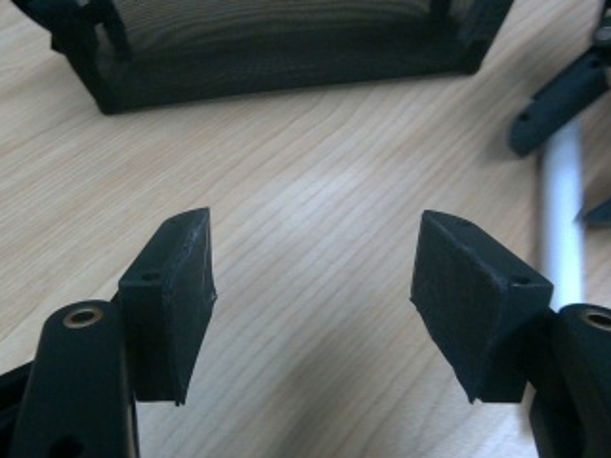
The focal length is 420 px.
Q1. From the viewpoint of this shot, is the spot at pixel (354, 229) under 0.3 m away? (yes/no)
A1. Yes

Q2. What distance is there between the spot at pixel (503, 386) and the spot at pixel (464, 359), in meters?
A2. 0.008 m

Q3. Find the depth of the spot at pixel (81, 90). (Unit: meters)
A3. 0.220 m

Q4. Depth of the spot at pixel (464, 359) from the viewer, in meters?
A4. 0.074 m

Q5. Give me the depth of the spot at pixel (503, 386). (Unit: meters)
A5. 0.068 m

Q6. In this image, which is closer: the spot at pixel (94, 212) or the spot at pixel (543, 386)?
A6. The spot at pixel (543, 386)

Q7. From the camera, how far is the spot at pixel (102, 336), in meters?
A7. 0.061 m

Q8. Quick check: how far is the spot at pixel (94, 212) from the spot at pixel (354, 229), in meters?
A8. 0.114 m

